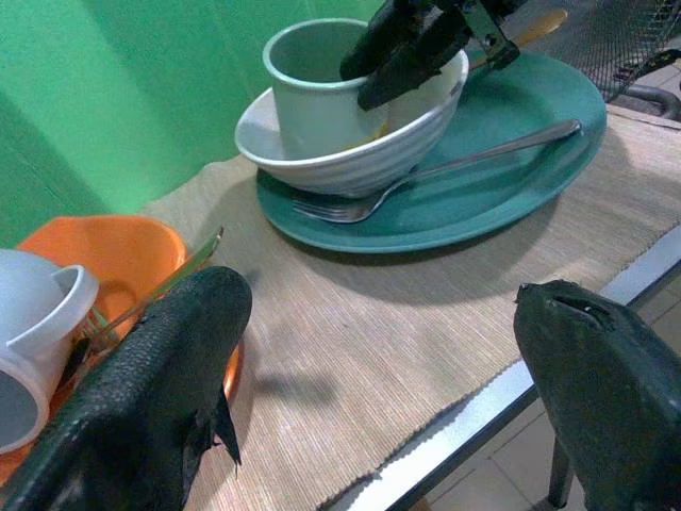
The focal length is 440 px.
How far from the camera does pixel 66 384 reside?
207 mm

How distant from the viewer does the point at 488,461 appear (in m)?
0.759

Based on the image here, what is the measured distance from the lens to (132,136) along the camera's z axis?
0.349 meters

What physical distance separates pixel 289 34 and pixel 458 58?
0.338 ft

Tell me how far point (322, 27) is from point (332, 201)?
0.354 ft

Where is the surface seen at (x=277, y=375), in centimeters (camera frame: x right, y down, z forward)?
(-3.4, 6.2, 22.4)

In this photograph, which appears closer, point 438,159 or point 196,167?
point 438,159

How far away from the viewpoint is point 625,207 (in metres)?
0.228

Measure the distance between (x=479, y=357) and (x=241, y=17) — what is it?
0.312m

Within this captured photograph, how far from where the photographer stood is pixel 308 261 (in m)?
0.273

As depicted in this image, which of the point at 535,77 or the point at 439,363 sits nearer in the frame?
the point at 439,363

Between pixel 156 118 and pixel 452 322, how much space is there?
0.287m

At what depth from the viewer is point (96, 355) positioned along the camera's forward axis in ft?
0.724

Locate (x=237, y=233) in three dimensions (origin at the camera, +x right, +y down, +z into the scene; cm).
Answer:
(-7.8, -1.6, 31.8)

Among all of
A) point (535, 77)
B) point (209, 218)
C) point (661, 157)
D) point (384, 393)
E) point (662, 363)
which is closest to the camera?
point (662, 363)

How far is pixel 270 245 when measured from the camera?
0.972 ft

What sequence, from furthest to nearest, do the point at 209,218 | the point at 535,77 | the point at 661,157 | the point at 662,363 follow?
1. the point at 209,218
2. the point at 535,77
3. the point at 661,157
4. the point at 662,363

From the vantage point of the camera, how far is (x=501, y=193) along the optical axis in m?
0.254

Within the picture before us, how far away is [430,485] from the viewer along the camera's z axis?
0.178 metres

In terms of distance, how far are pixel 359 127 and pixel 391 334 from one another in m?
0.121

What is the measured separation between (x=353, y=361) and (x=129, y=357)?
0.527 feet

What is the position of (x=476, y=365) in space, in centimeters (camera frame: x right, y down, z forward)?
(5.9, 5.0, 19.4)
